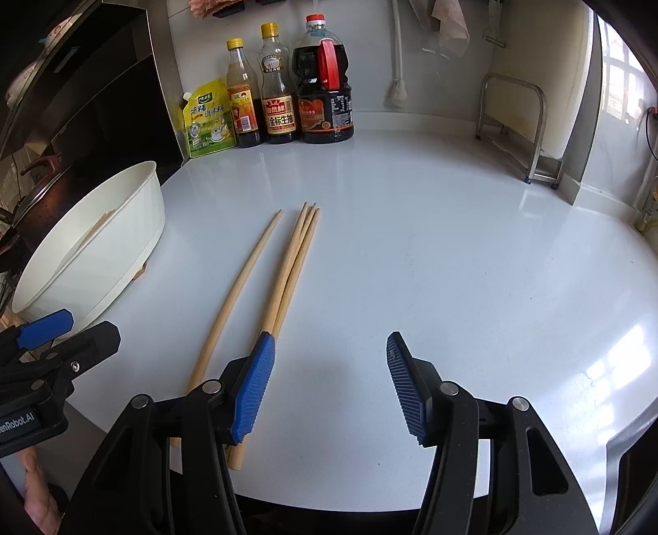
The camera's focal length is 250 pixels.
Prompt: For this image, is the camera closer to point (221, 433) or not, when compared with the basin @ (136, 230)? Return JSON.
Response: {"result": true}

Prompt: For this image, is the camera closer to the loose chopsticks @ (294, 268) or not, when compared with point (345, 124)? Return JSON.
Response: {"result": true}

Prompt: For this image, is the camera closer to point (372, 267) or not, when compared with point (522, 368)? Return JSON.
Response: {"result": false}

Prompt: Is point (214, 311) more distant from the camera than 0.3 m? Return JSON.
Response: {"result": false}

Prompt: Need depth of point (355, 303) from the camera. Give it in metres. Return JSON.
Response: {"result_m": 0.179}

